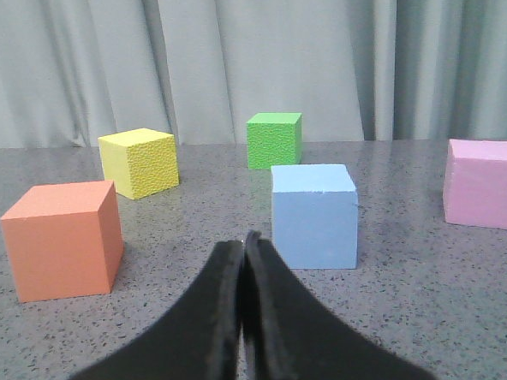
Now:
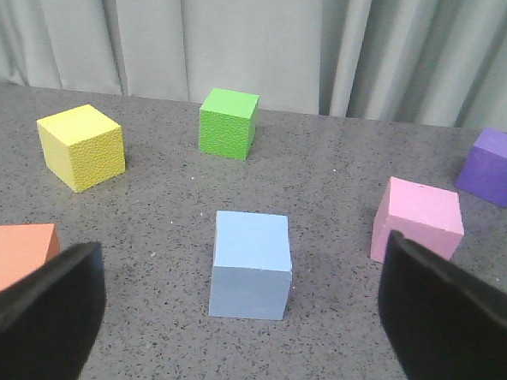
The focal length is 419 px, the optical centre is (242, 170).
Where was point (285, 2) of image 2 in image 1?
[315, 36]
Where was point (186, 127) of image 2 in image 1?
[234, 157]
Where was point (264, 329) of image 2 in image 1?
[337, 275]
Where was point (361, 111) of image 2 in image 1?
[408, 133]
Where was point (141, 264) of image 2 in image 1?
[198, 238]
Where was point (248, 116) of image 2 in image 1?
[293, 122]
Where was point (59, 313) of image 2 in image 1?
on the gripper
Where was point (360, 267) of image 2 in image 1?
[436, 229]
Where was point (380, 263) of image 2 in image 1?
[459, 224]
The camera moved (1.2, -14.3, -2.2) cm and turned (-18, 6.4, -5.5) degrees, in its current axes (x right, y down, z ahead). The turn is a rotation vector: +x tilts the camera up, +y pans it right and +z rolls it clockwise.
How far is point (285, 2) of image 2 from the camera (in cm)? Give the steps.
Match in image 1: (315, 36)
Lens distortion: small
With the camera's turn undone = (315, 36) rotated by (18, -6.4, 5.5) degrees = (297, -120)
Parallax in y = -120 - 2 = -122 px
Pixels from centre = -120 - 170 = -290 px
Depth = (focal length * move down - pixels from centre * move ahead) / parallax = (419 * (-14.3) - (-290) * (-2.2)) / (-122) = (-5991.7 - 638) / (-122) = -6629.7 / (-122) = 54.3 cm
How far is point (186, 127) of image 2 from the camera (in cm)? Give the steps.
Match in image 1: (234, 157)
Lens distortion: small
With the camera's turn undone = (234, 157) rotated by (18, -6.4, 5.5) degrees = (193, 16)
Parallax in y = 16 - 127 = -111 px
Pixels from centre = 16 - 170 = -154 px
Depth = (focal length * move down - pixels from centre * move ahead) / parallax = (419 * (-14.3) - (-154) * (-2.2)) / (-111) = (-5991.7 - 338.8) / (-111) = -6330.5 / (-111) = 57.0 cm
